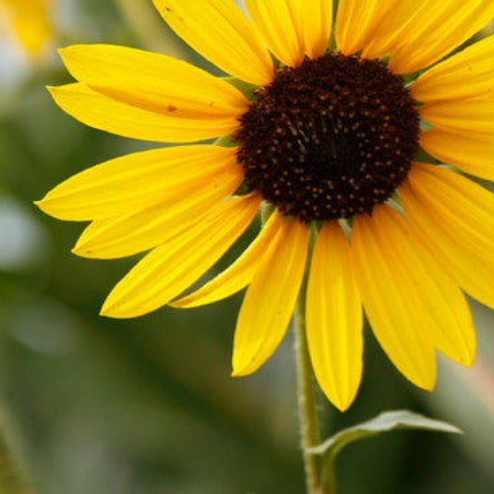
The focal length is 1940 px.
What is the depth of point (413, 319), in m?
0.332
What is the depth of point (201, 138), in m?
0.337
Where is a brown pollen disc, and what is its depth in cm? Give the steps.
Pixel: (328, 138)
Edge pixels: (244, 173), (413, 103)
Size in pixels = sqrt((413 - 244)^2 + (173 - 103)^2) = 183 px
True size ≈ 3.3 cm
Depth = focal length * true size / size in pixels = 1940 * 3.3 / 183 = 35.0 cm
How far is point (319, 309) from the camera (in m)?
0.332
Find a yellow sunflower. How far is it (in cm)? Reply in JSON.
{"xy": [339, 136], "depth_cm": 35.5}
